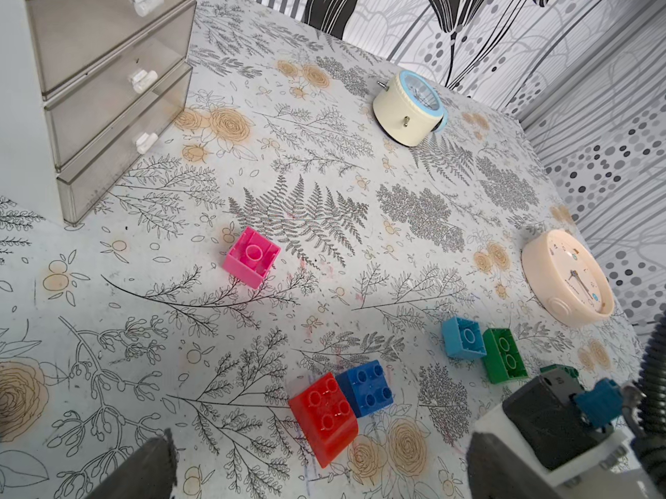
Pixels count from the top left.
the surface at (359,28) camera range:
57.8 cm.
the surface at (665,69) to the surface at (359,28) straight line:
52.6 cm.
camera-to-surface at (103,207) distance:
24.3 cm.
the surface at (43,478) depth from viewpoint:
16.7 cm.
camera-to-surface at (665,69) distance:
62.9 cm.
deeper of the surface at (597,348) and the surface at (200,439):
The surface at (597,348).
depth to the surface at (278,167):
35.0 cm.
